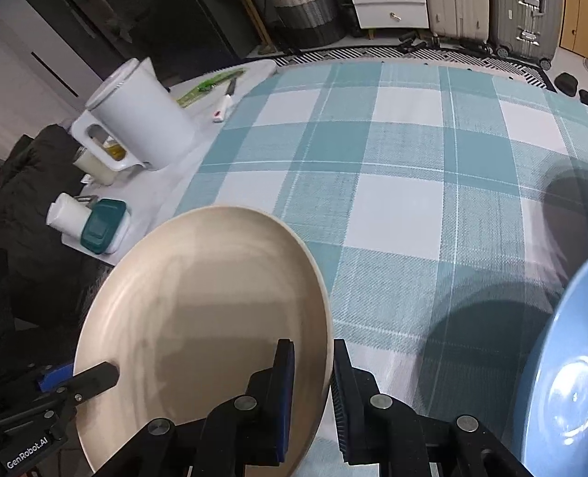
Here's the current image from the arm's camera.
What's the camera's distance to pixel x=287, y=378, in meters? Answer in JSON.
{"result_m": 0.084}
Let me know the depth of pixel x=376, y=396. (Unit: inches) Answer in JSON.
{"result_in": 2.8}
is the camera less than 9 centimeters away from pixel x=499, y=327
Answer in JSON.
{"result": false}
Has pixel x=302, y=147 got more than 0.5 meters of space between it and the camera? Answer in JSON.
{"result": false}
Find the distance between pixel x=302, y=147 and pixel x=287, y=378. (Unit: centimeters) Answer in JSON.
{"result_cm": 21.4}
